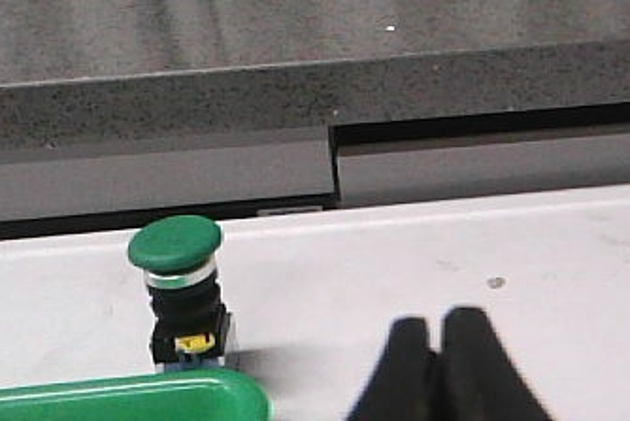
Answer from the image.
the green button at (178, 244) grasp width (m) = 0.04
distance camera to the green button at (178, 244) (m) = 0.38
